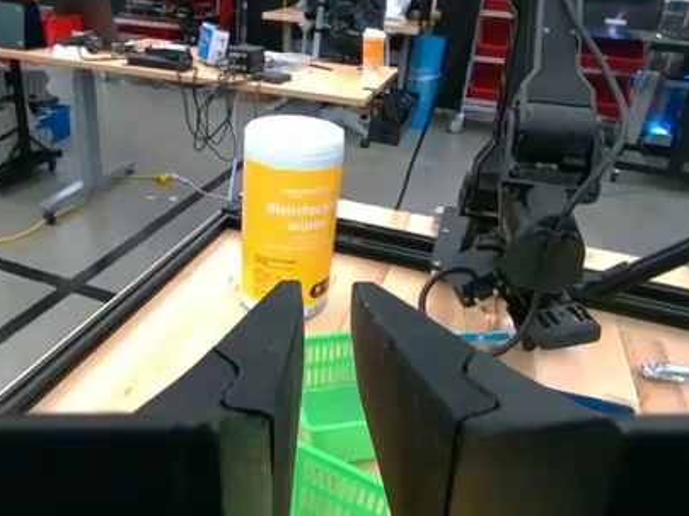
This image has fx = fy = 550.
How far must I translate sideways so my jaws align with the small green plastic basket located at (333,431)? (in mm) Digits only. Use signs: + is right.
+31

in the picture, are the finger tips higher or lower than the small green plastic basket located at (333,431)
higher

